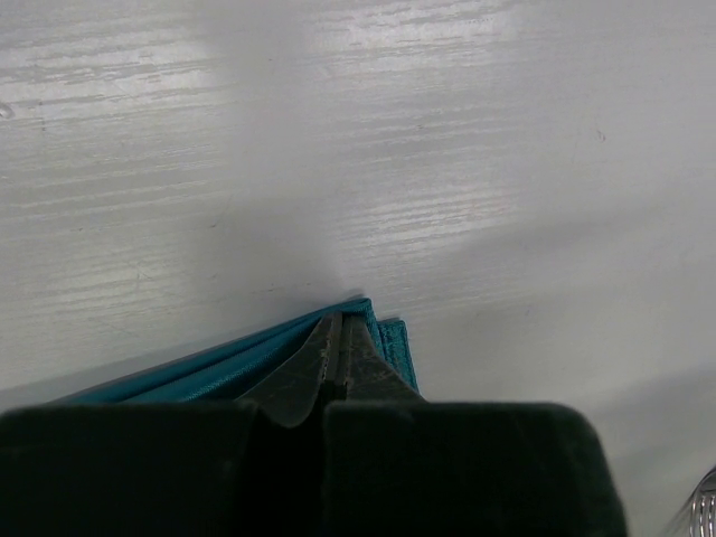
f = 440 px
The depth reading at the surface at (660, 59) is 13.5 centimetres.
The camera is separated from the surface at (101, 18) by 10.4 centimetres.
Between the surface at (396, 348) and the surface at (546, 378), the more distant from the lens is the surface at (546, 378).
